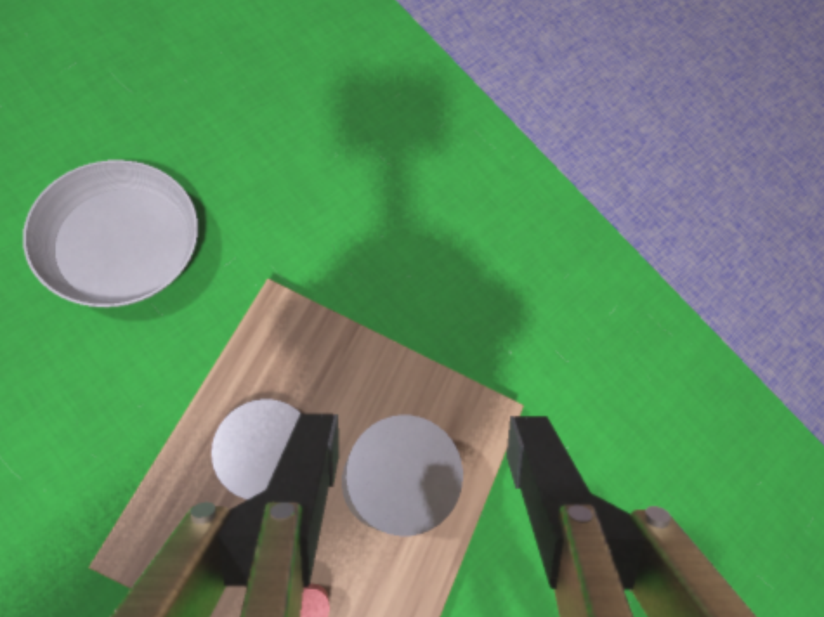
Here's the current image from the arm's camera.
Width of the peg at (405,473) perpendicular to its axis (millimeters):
50
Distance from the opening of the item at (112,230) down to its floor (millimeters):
17
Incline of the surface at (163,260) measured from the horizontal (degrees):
0
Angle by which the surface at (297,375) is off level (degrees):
0
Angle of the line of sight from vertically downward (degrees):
22
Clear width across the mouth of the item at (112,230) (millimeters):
88
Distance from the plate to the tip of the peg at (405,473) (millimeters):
62
